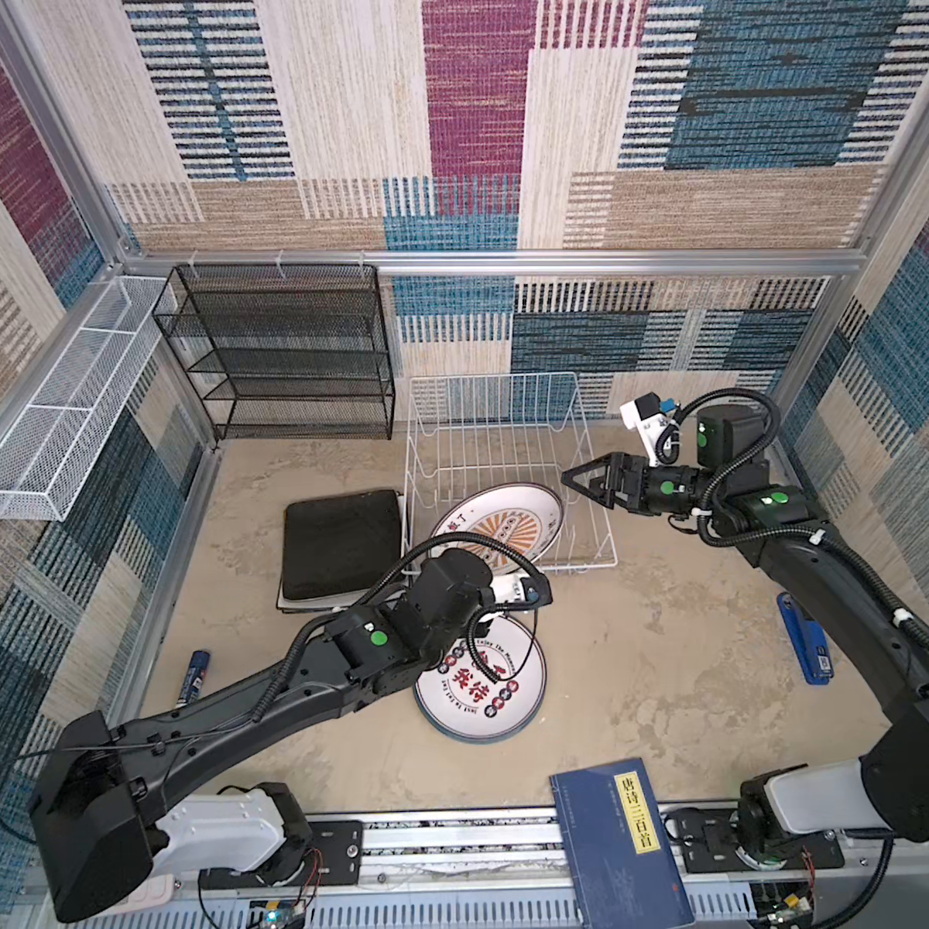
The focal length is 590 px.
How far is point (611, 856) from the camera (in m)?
0.733
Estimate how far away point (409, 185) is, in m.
0.878
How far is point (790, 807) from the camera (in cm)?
62.2
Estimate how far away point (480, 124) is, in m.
0.811
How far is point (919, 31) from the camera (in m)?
0.745
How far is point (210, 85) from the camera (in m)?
0.769
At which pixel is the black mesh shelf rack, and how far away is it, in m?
(274, 351), 1.114 m
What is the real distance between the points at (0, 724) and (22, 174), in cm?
69.1
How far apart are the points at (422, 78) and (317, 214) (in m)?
0.254
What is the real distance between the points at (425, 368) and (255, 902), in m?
0.878
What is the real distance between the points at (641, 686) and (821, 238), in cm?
77.7
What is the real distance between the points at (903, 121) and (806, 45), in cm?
20.3
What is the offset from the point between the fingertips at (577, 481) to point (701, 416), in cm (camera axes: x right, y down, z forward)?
10.8, -6.9, -13.7
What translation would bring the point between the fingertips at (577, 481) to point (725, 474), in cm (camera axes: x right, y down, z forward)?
12.2, -0.6, -16.6
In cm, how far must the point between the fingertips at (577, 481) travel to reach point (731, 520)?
22.6
